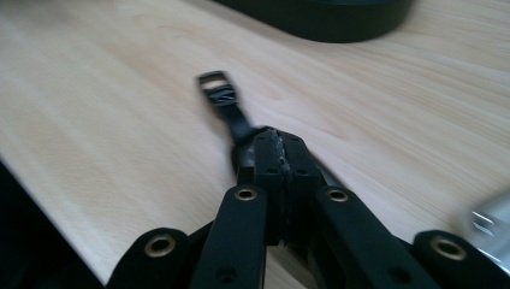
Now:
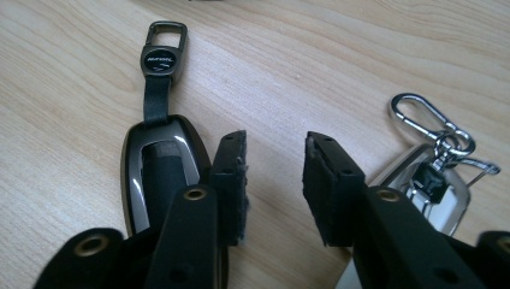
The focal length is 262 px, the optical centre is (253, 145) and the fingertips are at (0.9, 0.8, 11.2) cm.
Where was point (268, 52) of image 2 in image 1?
[390, 81]
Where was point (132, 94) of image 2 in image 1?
[279, 101]
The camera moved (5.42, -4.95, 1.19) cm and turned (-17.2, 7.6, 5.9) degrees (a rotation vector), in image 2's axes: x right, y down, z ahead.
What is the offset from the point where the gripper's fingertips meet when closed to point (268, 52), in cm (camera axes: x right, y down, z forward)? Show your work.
In image 1: (390, 81)
Lens distortion: small
With the camera's turn undone = (390, 81) rotated by (17.2, -7.6, -5.9) degrees = (351, -19)
Shift in x = 351 - 268 = 83 px
Pixels from centre = 351 - 253 = 98 px
Depth = (focal length * move right - pixels from centre * move ahead) / shift = (262 * 5.42 - 98 * 1.19) / 83 = (1420.04 - 116.62) / 83 = 1303.42 / 83 = 15.7 cm
Right of the camera = (x - centre x) * depth / focal length = (268 - 253) * 15.7 / 262 = 0.9 cm
Down from the camera = (y - centre y) * depth / focal length = (52 - 145) * 15.7 / 262 = -5.6 cm
Offset = (right, down, depth) - fingertips = (0.9, -5.6, 15.7) - (0.9, 0.8, 11.2) = (0.0, -6.4, 4.5) cm
Between the fingers? no
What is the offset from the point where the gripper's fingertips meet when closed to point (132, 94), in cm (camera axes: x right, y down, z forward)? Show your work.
In image 1: (279, 101)
Lens distortion: small
With the camera's turn undone = (279, 101) rotated by (17.2, -7.6, -5.9) degrees = (235, 12)
Shift in x = 235 - 132 = 103 px
Pixels from centre = 235 - 253 = -18 px
Depth = (focal length * move right - pixels from centre * move ahead) / shift = (262 * 5.42 - (-18) * 1.19) / 103 = (1420.04 - (-21.42)) / 103 = 1441.46 / 103 = 14.0 cm
Right of the camera = (x - centre x) * depth / focal length = (132 - 253) * 14.0 / 262 = -6.5 cm
Down from the camera = (y - centre y) * depth / focal length = (94 - 145) * 14.0 / 262 = -2.7 cm
Offset = (right, down, depth) - fingertips = (-6.5, -2.7, 14.0) - (0.9, 0.8, 11.2) = (-7.4, -3.5, 2.8) cm
Between the fingers? no
